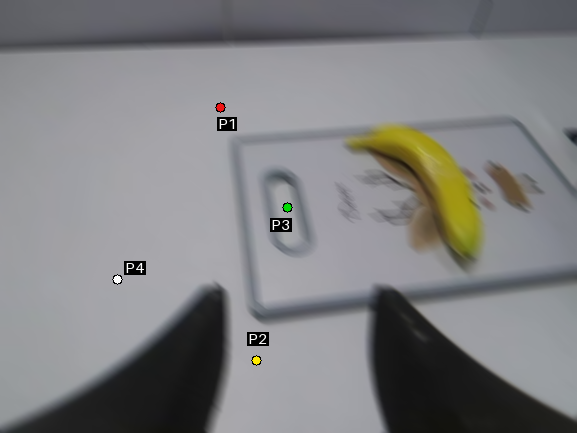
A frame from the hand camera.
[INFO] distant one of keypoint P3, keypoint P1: keypoint P1
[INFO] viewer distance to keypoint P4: 39.1 cm
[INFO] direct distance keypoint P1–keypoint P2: 32.6 cm
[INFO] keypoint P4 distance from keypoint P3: 17.1 cm
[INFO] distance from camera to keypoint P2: 34.8 cm
